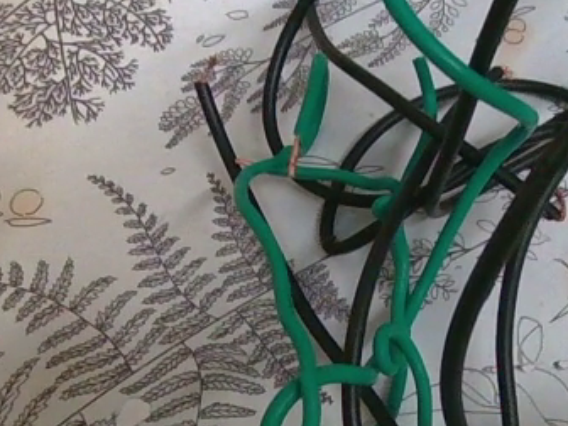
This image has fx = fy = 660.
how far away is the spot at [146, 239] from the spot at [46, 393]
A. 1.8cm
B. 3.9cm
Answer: B
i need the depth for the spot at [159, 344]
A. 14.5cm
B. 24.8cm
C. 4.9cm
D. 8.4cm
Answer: A
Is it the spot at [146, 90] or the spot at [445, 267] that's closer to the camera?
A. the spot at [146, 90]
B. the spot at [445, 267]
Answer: B
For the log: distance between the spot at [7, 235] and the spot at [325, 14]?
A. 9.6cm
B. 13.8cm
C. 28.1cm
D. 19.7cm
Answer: A
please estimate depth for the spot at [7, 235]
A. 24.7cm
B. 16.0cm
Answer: B
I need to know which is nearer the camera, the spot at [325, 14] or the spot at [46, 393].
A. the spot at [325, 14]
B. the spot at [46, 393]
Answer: B
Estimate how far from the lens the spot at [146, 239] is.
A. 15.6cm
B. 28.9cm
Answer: A
